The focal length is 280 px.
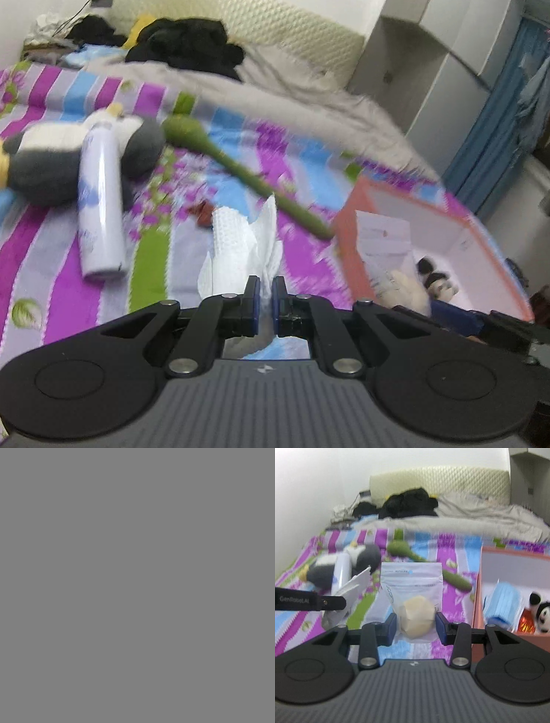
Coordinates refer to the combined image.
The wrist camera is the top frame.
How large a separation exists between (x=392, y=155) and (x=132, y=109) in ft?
2.737

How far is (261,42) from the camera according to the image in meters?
1.609

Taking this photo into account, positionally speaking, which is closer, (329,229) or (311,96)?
(329,229)

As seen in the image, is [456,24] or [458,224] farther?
[456,24]

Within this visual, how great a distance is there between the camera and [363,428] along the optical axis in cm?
3.9

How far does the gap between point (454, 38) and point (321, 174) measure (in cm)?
177.6

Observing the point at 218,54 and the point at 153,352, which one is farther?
the point at 218,54

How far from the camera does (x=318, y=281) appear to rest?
1.348 feet

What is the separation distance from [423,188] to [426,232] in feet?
1.134

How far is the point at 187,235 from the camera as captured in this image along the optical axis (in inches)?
15.57

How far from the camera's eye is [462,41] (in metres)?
1.342

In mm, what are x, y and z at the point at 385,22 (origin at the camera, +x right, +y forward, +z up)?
(869, 1616, 1550)

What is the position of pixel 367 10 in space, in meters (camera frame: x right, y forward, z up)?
(0.734, 1.601, 1.639)

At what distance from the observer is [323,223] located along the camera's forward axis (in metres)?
0.502

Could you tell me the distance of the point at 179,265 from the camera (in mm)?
351

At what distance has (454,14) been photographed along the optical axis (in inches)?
47.19

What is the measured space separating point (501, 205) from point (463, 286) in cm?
205.4
